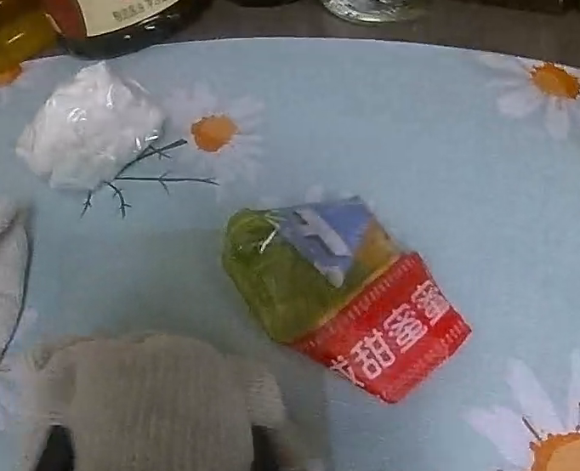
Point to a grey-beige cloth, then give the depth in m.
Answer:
(159, 443), 0.094 m

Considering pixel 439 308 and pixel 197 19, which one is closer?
pixel 439 308

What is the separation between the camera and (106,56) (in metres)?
0.266

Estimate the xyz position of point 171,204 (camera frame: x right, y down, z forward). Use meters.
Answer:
(-0.044, -0.012, 0.193)

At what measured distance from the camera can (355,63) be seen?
22.2 centimetres

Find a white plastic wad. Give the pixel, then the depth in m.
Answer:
(91,133), 0.183 m

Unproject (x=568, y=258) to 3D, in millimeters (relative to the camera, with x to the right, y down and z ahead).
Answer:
(91, 4, 152)

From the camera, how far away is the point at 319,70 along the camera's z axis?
224mm

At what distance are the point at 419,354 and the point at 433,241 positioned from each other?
44 mm

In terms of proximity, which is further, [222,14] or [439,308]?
[222,14]

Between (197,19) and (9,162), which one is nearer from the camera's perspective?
(9,162)

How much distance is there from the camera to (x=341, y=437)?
134 millimetres

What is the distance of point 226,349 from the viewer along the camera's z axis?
0.507 ft

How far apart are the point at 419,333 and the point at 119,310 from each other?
0.099 m

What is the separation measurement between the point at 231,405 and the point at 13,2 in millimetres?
291

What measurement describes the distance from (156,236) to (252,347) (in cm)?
5.9

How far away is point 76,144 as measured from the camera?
0.183 m

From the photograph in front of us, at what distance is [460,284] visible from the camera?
154mm

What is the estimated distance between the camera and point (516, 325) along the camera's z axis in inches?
5.65
